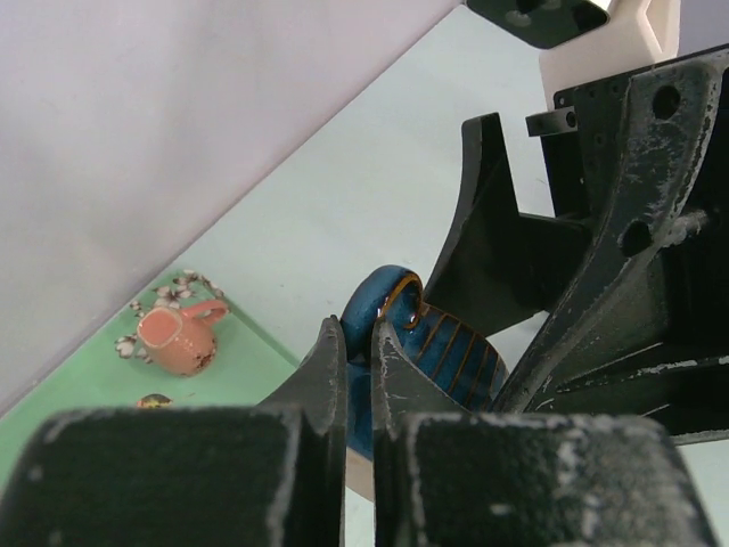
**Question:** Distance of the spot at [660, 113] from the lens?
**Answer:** 4 inches

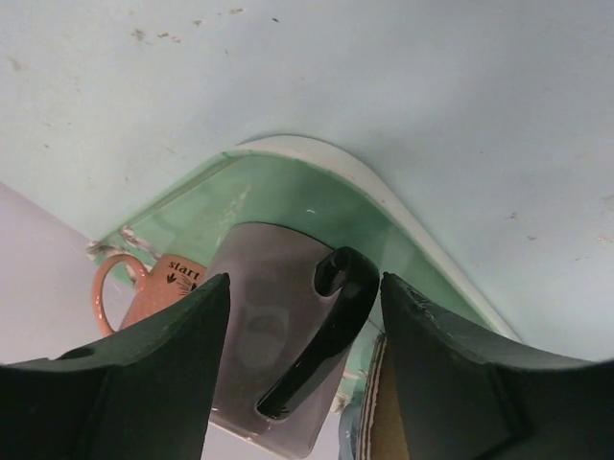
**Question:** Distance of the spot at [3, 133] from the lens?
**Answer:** 9 inches

